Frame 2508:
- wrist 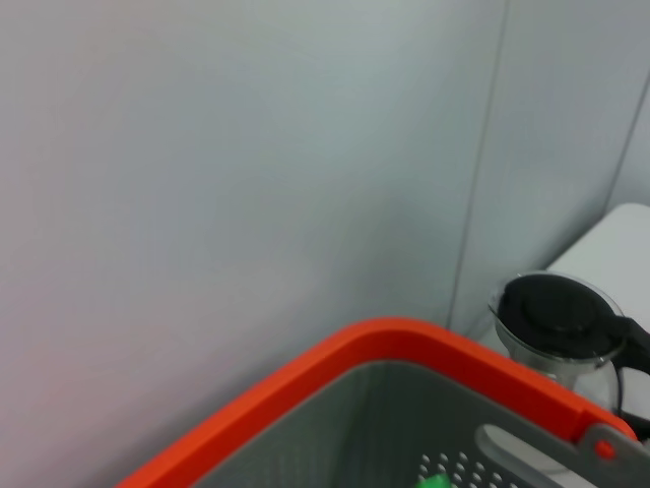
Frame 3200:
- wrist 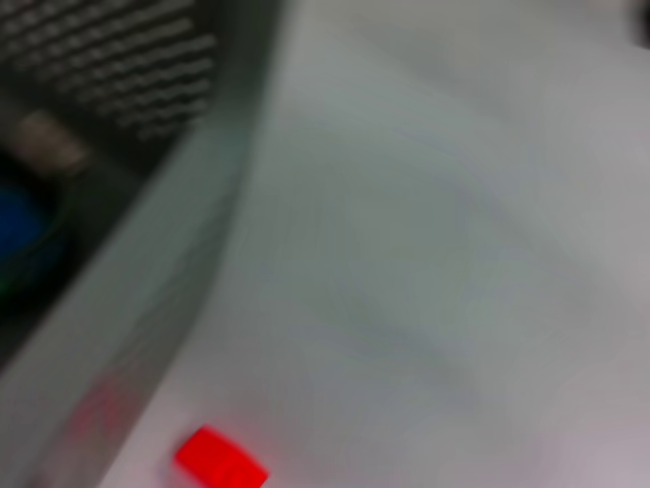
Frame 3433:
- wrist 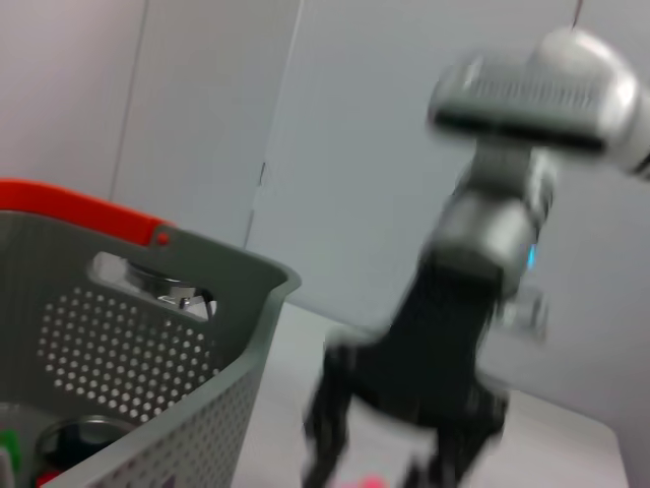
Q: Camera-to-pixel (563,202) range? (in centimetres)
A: About 85.2 centimetres.
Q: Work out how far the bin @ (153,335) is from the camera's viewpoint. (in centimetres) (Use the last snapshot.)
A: About 48.2 centimetres.
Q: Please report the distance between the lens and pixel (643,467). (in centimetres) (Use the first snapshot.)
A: About 27.1 centimetres.
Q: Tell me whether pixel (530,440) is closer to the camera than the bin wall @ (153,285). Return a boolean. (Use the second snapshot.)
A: False
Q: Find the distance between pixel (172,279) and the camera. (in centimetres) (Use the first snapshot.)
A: About 26.1 centimetres.
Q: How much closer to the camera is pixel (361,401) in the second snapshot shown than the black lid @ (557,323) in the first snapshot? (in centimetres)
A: 15.1 centimetres.
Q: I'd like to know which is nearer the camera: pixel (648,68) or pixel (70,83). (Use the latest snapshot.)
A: Pixel (70,83).
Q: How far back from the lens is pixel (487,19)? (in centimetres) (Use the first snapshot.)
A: About 36.1 centimetres.
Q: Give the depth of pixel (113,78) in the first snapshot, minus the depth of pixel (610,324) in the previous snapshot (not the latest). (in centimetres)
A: -13.0 centimetres.
